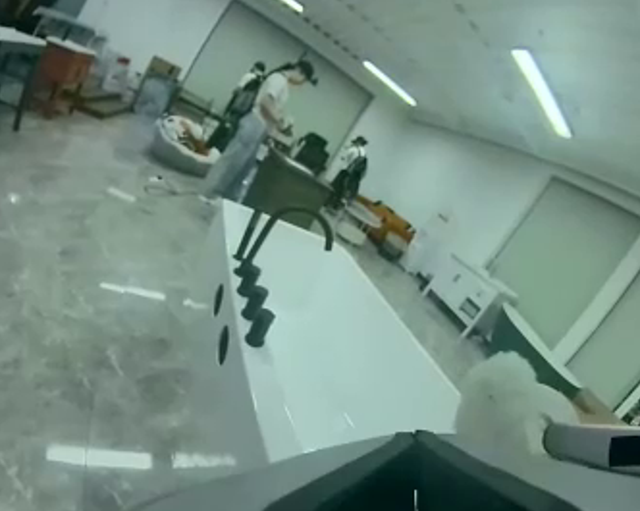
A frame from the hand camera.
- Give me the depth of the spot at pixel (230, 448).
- around 59.0 centimetres
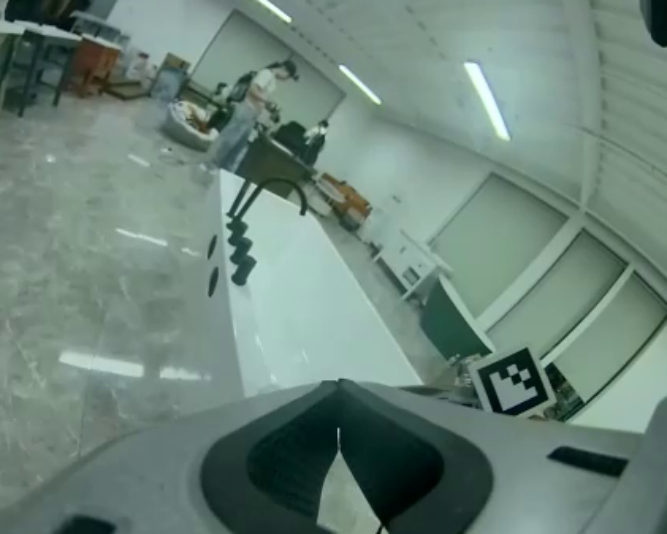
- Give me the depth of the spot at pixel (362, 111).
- around 586.2 centimetres
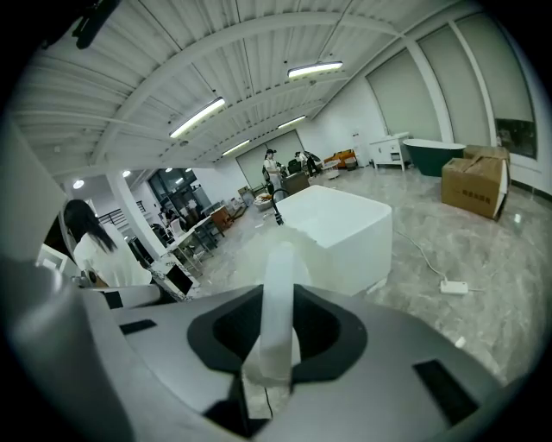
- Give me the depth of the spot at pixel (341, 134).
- around 417.0 centimetres
